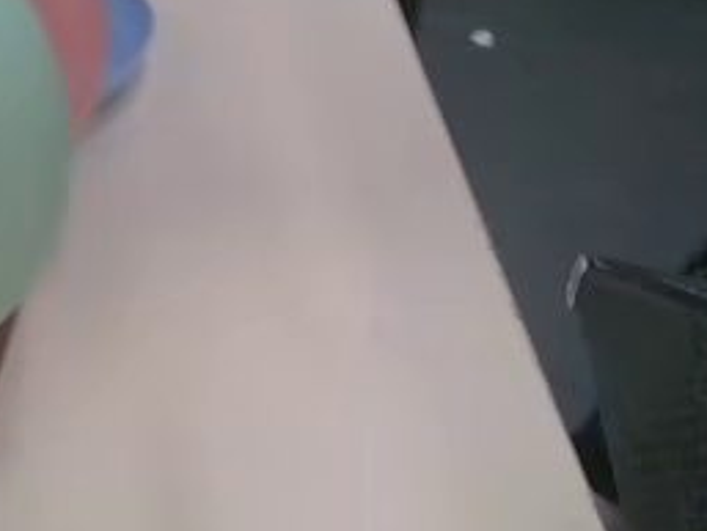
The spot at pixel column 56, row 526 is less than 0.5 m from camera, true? yes
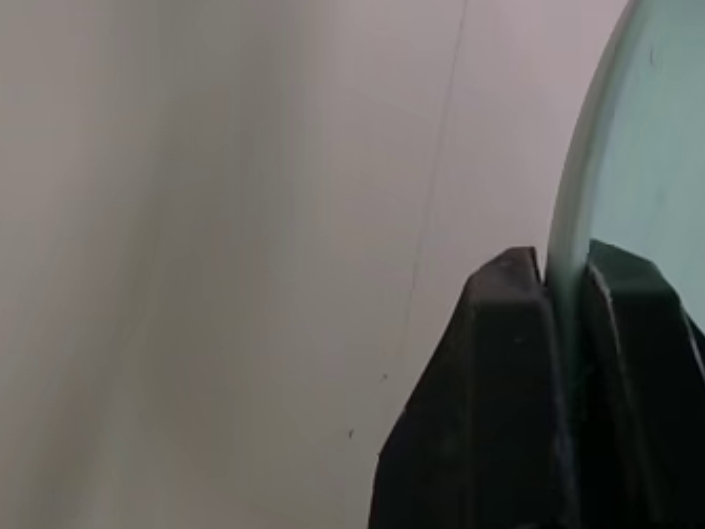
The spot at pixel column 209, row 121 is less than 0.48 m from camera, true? yes
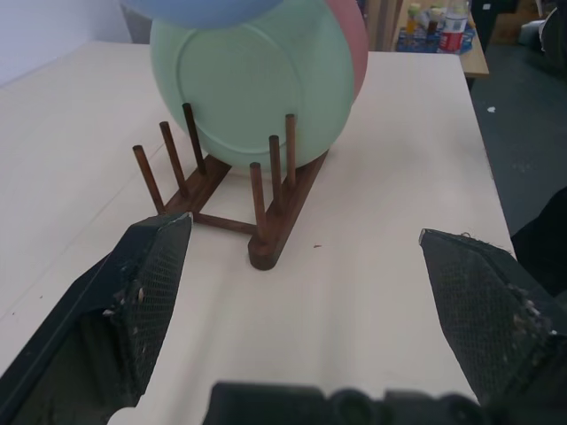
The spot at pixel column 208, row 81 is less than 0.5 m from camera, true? yes
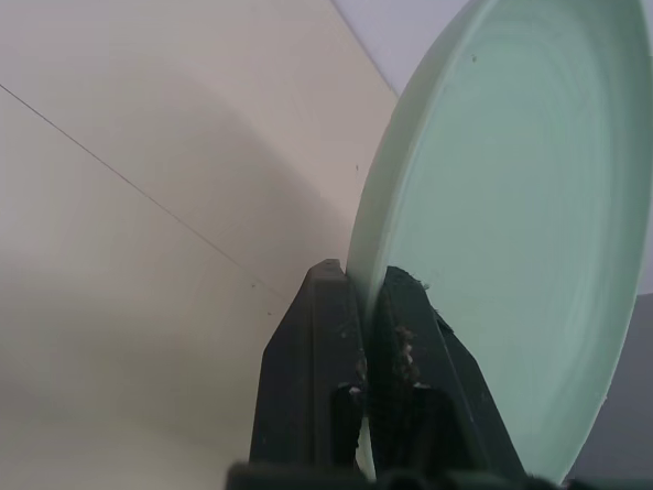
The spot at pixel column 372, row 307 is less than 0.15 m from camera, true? yes
